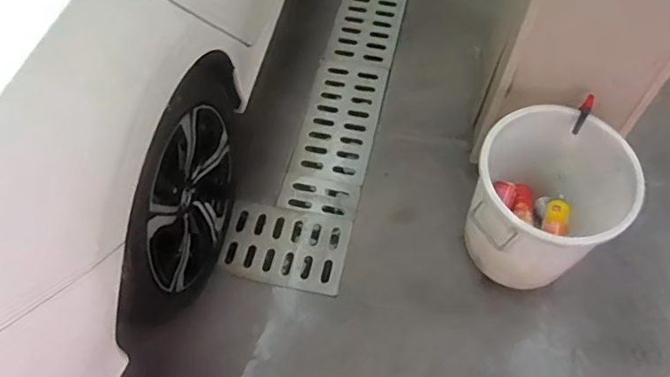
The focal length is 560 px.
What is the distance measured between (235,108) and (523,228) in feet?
2.962

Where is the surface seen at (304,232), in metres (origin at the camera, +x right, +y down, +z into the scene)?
(-0.095, 0.138, 1.760)

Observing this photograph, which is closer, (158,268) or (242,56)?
(158,268)

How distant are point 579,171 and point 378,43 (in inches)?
38.87

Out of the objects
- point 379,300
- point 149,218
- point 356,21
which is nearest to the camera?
point 149,218

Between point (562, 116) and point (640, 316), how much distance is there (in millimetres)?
619

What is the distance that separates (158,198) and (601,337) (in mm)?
1277

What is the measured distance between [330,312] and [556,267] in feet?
2.053

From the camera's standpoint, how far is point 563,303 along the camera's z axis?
160.0 cm

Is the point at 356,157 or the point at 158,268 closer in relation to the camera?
the point at 158,268

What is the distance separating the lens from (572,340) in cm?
160.2

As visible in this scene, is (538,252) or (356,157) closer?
(538,252)

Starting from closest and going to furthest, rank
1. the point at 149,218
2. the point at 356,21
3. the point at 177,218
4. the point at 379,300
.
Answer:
the point at 149,218 → the point at 177,218 → the point at 379,300 → the point at 356,21

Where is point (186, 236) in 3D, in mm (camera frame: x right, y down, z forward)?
(-378, 123, 1441)

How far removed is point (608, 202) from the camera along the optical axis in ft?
5.125

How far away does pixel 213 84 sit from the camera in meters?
1.596

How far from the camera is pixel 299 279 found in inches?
67.02

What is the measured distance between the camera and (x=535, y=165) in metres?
1.688

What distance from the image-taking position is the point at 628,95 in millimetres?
1493

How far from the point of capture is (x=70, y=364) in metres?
1.132

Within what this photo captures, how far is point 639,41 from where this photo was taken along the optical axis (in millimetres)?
1363

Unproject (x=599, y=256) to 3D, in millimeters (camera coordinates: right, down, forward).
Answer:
(747, 192, 1559)

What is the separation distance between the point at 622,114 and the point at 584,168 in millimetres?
181
